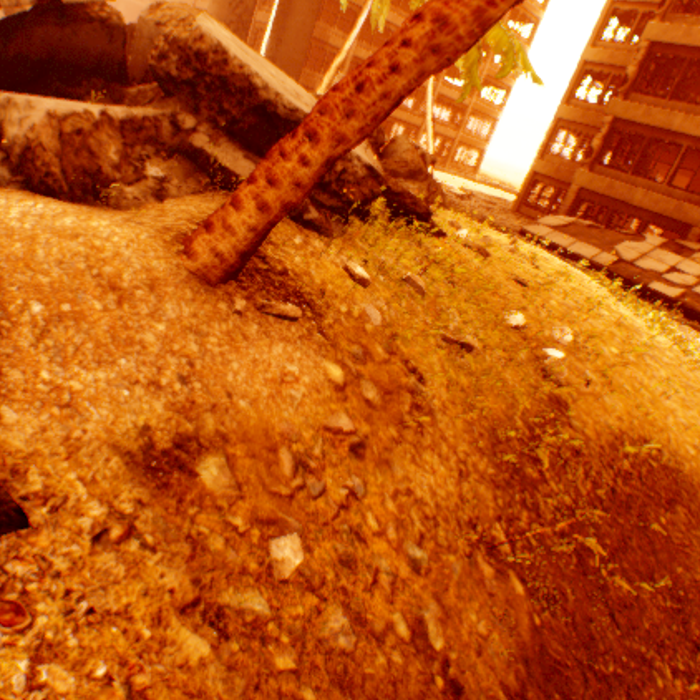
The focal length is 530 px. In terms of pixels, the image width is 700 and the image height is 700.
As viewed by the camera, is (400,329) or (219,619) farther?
(400,329)

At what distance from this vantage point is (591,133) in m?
27.0

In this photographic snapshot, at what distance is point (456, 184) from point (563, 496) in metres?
31.1

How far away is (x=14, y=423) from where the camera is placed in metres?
2.71

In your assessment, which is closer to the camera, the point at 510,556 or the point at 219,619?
the point at 219,619

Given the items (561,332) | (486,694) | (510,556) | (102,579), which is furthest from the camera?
(561,332)

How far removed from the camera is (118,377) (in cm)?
326

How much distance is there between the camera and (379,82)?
3171 mm

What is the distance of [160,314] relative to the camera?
148 inches

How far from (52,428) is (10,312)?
845mm

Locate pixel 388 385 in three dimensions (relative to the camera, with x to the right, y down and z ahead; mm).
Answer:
(340, 297, 5035)

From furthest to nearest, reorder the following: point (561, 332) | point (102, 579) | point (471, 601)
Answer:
point (561, 332) > point (471, 601) > point (102, 579)

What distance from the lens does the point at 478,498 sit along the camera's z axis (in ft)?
17.3

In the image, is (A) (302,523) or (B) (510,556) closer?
(A) (302,523)

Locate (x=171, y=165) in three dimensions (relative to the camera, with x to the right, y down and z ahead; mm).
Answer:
(-1948, -2018, 5430)

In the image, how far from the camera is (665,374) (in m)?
9.89

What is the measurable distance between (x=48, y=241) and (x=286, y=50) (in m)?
20.1

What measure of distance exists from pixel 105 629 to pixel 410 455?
290 centimetres

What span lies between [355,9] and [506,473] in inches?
1453

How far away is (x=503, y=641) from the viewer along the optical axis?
4674mm

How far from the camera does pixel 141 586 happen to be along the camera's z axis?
2.66m

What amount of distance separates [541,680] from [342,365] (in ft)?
9.93

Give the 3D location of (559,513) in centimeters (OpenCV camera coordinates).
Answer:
(227, 173, 631)
